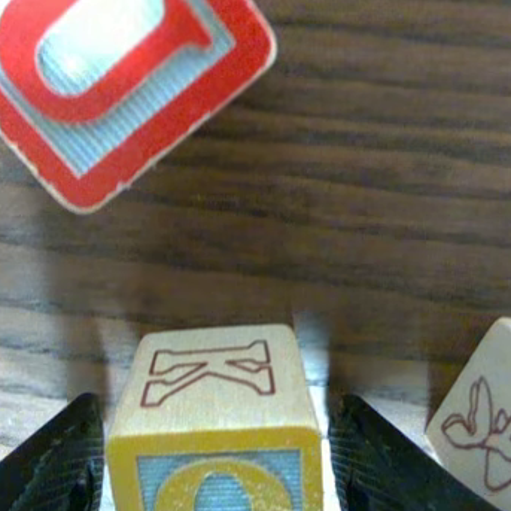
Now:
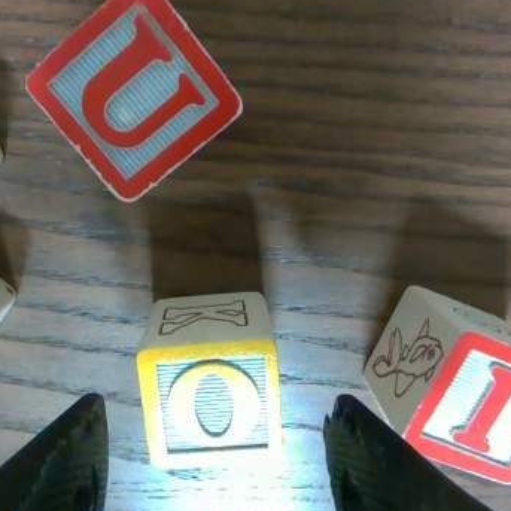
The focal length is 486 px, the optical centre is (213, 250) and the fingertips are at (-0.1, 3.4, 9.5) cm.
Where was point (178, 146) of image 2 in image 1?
[164, 120]
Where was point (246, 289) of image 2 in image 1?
[269, 320]
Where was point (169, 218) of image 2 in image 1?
[160, 222]
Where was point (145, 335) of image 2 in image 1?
[122, 403]
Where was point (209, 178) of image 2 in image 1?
[217, 163]
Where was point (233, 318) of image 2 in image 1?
[252, 376]
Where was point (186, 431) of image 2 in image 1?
out of view
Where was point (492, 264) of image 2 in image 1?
out of view
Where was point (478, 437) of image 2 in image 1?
out of view
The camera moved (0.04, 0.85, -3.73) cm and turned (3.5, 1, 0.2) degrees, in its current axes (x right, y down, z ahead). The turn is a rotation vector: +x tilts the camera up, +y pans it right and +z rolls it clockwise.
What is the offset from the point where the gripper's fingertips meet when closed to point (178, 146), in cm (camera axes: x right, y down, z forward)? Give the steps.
Match in image 1: (164, 120)
Lens distortion: small
With the camera's turn undone = (164, 120) rotated by (-3.5, -1, -0.2) degrees = (156, 151)
Parallax in x = 156 - 178 = -22 px
Pixels from centre = 156 - 213 = -57 px
Depth = (focal length * move right - pixels from centre * move ahead) / parallax = (486 * 0.04 - (-57) * (-3.73)) / (-22) = (19.44 - 212.61) / (-22) = -193.17 / (-22) = 8.8 cm
Right of the camera = (x - centre x) * depth / focal length = (178 - 213) * 8.8 / 486 = -0.6 cm
Down from the camera = (y - centre y) * depth / focal length = (146 - 250) * 8.8 / 486 = -1.9 cm
From the fingertips = (right, down, depth) - fingertips = (-0.6, -1.9, 8.8) - (-0.1, 3.4, 9.5) = (-0.5, -5.3, -0.7) cm
If I closed now, would that point be between the fingertips? no
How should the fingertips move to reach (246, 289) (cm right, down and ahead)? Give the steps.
Match in image 1: (269, 320)
Lens distortion: small
With the camera's turn undone = (269, 320) rotated by (-3.5, -1, -0.2) degrees = (261, 350)
Parallax in y = 350 - 289 = 61 px
Pixels from centre = 350 - 250 = 100 px
Depth = (focal length * move down - pixels from centre * move ahead) / parallax = (486 * 0.85 - 100 * (-3.73)) / 61 = (413.1 - (-373)) / 61 = 786.1 / 61 = 12.9 cm
Right of the camera = (x - centre x) * depth / focal length = (246 - 213) * 12.9 / 486 = 0.9 cm
Down from the camera = (y - centre y) * depth / focal length = (289 - 250) * 12.9 / 486 = 1.0 cm
From the fingertips = (right, down, depth) - fingertips = (0.9, 1.0, 12.9) - (-0.1, 3.4, 9.5) = (1.0, -2.4, 3.4) cm
If I closed now, would that point be between the fingertips? no
